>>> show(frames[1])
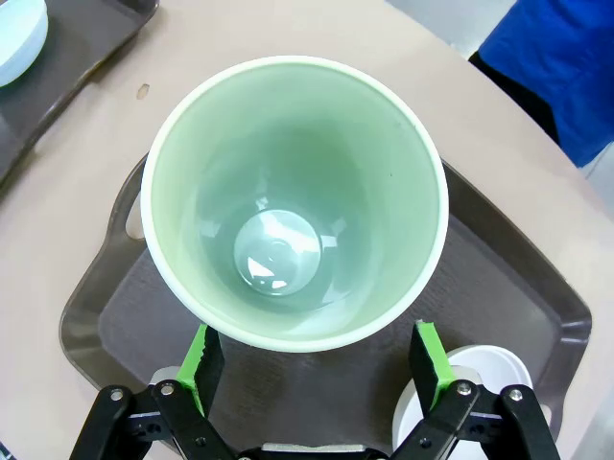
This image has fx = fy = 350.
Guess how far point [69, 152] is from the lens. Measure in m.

0.243 meters.

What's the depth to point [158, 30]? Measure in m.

0.271 meters.

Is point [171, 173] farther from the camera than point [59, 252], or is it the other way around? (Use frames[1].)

Point [59, 252].

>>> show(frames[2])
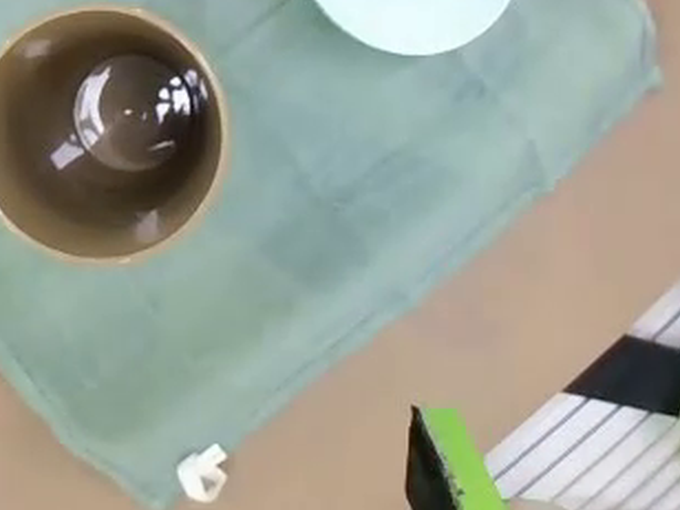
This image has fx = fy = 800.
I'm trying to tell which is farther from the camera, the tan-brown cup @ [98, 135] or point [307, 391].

Point [307, 391].

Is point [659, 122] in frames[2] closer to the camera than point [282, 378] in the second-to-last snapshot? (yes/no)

No.

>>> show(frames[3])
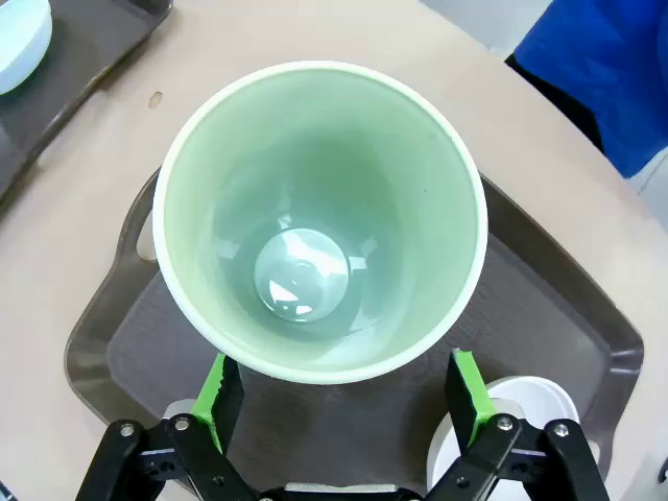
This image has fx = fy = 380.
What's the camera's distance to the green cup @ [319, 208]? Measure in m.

0.180 meters.

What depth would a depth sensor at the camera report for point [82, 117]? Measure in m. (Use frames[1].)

0.249 meters.

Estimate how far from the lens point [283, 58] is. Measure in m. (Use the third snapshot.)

0.278 meters.

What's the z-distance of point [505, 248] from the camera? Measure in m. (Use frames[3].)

0.274 meters.

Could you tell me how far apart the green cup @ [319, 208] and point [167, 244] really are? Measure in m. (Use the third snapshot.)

0.100 meters.

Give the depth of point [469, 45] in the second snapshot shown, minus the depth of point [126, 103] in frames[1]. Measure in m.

0.170 meters.

